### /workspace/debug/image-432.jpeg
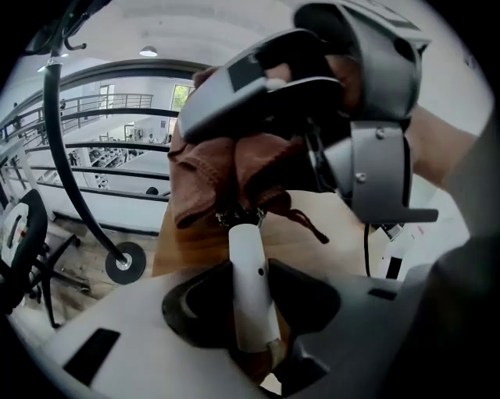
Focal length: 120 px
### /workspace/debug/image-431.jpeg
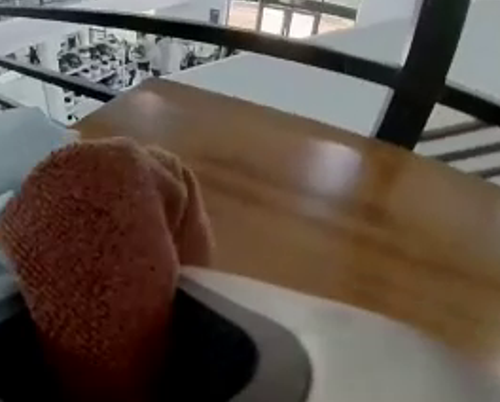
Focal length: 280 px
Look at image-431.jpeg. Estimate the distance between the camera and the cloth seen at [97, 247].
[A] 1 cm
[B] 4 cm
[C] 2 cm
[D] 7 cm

D

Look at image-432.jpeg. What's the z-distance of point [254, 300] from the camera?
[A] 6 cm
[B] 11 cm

A

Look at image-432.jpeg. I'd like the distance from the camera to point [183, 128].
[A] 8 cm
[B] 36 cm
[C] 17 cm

A

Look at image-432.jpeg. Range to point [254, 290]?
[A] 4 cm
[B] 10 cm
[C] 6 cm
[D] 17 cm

C

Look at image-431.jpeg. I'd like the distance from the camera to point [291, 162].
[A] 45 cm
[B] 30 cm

B

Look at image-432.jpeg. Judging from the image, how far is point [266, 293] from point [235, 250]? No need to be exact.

4 cm

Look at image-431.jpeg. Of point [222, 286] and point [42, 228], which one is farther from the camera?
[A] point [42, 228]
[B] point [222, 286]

B

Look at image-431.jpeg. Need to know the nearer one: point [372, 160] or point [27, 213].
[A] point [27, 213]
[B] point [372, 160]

A

